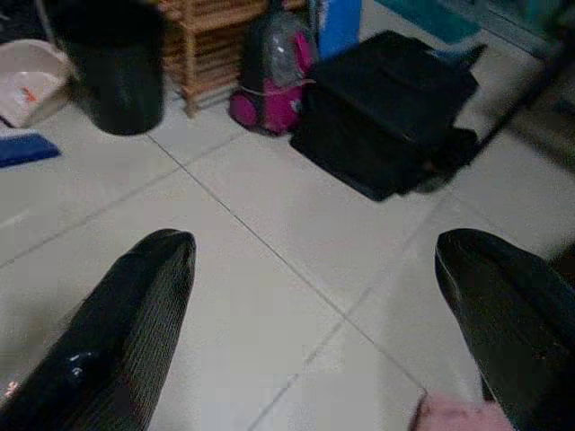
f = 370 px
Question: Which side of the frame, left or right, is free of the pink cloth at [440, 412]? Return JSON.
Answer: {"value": "left"}

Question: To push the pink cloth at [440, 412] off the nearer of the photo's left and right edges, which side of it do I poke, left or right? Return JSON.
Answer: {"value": "left"}

